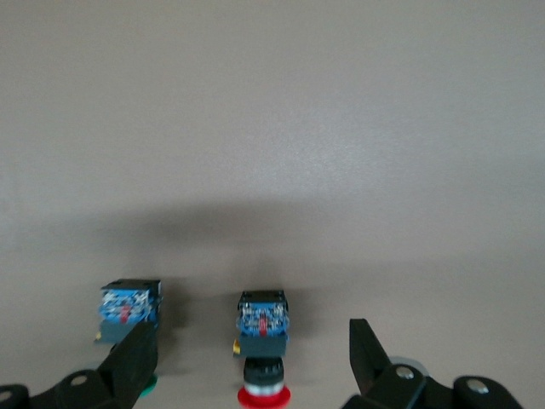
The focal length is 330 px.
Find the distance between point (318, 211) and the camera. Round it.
0.25 m
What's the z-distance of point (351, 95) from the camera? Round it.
0.24 m
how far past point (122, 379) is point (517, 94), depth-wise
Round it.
0.13 m
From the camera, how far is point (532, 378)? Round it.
0.26 m
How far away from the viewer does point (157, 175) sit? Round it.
0.25 m
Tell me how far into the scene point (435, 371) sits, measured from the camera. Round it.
0.25 m
